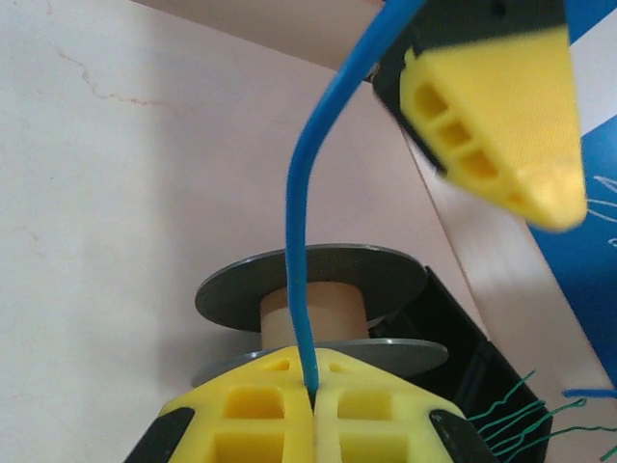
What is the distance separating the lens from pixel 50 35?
0.45 meters

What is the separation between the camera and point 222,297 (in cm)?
30.5

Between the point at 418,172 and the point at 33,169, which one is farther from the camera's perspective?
the point at 418,172

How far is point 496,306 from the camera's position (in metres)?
0.60

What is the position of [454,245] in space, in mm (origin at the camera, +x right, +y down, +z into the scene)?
(262, 25, 668)

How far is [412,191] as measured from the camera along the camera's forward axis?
27.05 inches

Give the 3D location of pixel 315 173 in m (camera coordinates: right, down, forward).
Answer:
(0.014, -0.088, 0.575)

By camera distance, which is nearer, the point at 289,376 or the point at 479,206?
the point at 289,376

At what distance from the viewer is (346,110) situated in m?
0.70

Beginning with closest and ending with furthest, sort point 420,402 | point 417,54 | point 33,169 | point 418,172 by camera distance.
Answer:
point 420,402
point 417,54
point 33,169
point 418,172

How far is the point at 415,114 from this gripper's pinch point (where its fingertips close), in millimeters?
77

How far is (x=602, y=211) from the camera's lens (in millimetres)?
489

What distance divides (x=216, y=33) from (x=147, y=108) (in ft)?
0.75

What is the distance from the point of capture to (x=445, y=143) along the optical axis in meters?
0.11

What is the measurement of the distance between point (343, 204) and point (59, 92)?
38.4 cm

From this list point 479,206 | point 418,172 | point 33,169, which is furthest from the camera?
point 418,172

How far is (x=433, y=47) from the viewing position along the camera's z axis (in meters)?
0.10

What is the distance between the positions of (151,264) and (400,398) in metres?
0.36

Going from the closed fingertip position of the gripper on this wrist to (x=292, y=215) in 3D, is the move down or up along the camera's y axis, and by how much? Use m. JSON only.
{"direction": "up", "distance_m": 0.036}

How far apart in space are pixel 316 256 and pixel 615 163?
1.507 ft

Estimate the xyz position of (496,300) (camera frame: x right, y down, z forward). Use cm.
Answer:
(30.3, 11.0, 60.2)

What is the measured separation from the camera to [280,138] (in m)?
0.57

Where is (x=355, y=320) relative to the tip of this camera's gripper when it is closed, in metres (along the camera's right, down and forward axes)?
(0.036, 0.035, 0.200)

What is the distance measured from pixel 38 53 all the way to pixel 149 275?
0.29 m

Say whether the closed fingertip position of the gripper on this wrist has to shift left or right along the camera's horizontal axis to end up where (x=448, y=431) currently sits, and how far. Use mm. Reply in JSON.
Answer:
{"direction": "right", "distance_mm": 20}

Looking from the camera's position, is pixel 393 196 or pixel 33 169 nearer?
pixel 33 169

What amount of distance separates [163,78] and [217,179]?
0.548 feet
